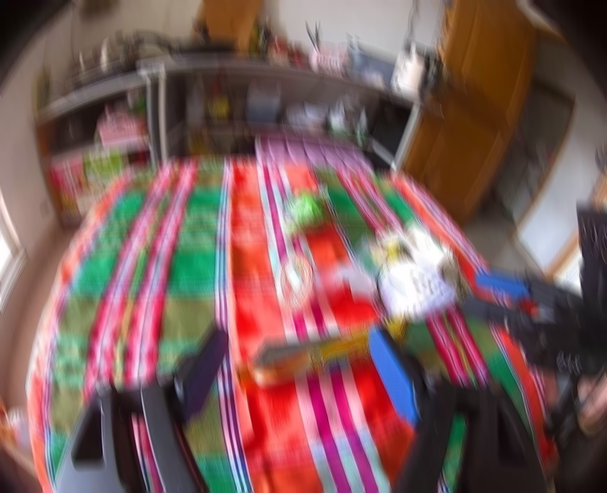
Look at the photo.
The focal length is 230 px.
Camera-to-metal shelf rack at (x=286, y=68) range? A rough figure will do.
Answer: I'd say 61 centimetres.
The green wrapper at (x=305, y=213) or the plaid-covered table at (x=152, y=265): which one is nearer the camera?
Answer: The plaid-covered table is the nearer one.
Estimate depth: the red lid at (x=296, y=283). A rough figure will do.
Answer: That's 17 centimetres.
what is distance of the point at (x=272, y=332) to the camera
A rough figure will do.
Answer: Estimated at 17 centimetres.
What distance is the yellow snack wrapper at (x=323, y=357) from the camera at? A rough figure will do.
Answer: Somewhere near 13 centimetres.
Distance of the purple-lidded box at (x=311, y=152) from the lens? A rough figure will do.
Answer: The depth is 100 centimetres.
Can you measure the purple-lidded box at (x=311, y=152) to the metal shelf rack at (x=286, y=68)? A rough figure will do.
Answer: It comes to 43 centimetres.
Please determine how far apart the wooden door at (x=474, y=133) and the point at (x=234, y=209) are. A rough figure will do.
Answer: Somewhere around 141 centimetres.
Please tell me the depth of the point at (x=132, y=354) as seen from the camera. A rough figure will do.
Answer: The depth is 13 centimetres.
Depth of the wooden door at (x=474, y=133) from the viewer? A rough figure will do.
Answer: It's about 88 centimetres away.
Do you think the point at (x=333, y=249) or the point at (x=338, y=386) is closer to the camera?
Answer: The point at (x=338, y=386) is closer to the camera.
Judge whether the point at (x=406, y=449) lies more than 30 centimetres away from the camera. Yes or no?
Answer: No
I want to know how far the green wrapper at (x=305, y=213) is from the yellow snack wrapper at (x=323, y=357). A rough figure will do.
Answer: Roughly 15 centimetres in a straight line.
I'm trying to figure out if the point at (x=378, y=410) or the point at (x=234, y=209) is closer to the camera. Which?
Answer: Pretty sure it's the point at (x=378, y=410).
